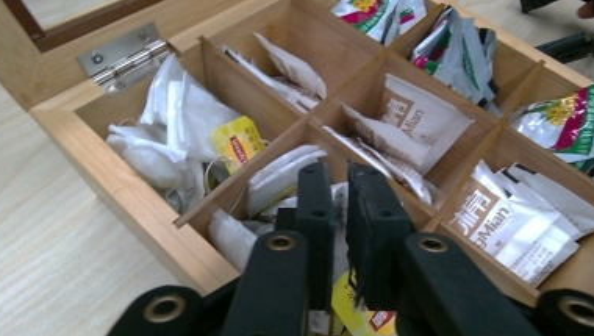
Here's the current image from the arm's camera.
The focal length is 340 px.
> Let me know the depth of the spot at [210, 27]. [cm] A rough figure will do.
18 cm
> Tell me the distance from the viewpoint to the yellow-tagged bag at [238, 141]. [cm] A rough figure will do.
16 cm
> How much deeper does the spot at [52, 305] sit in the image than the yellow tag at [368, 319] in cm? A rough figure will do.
8 cm
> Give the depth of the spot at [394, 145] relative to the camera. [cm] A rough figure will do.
17 cm
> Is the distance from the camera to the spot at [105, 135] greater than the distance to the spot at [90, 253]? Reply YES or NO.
NO
